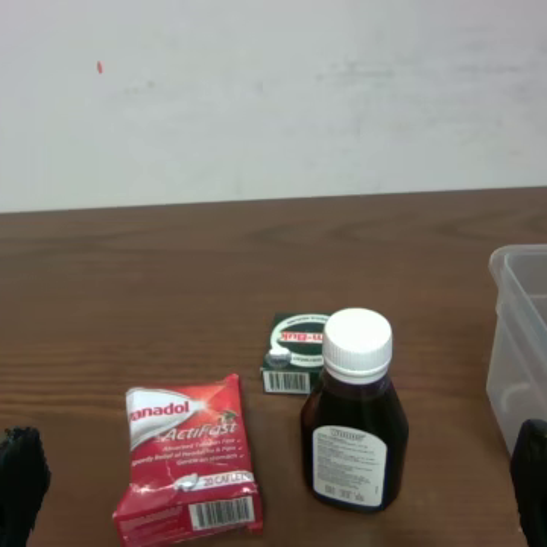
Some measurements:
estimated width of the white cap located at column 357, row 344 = 2.9 centimetres
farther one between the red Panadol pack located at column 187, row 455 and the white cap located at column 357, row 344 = The red Panadol pack
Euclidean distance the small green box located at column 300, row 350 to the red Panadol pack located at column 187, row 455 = 11.0 centimetres
